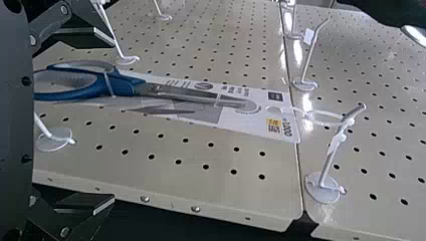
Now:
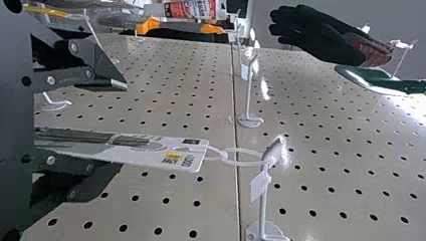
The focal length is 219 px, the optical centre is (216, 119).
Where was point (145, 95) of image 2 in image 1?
[202, 54]
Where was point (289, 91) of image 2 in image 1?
[343, 57]
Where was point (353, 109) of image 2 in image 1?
[409, 79]
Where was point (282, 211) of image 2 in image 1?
[336, 167]
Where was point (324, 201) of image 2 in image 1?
[374, 162]
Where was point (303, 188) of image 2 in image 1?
[356, 149]
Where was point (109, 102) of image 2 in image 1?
[171, 59]
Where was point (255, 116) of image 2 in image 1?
[309, 81]
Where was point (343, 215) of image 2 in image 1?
[392, 175]
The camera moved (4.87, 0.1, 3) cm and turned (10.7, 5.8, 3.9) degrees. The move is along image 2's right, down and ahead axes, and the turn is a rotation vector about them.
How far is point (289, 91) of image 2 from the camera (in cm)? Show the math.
Match in image 1: (343, 57)
Lens distortion: small
Corrected for the turn = (343, 57) rotated by (-10.7, -5.8, -3.9) degrees = (308, 94)
Parallax in x = 308 - 289 = 19 px
Pixels from centre = 308 - 216 = 92 px
Depth = (focal length * move right - pixels from centre * move ahead) / parallax = (219 * 4.87 - 92 * 3) / 19 = (1066.53 - 276) / 19 = 790.53 / 19 = 41.6 cm
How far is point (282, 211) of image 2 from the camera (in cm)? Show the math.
Match in image 1: (336, 167)
Lens distortion: small
Corrected for the turn = (336, 167) rotated by (-10.7, -5.8, -3.9) degrees = (319, 201)
Parallax in x = 319 - 282 = 37 px
Pixels from centre = 319 - 216 = 103 px
Depth = (focal length * move right - pixels from centre * move ahead) / parallax = (219 * 4.87 - 103 * 3) / 37 = (1066.53 - 309) / 37 = 757.53 / 37 = 20.5 cm
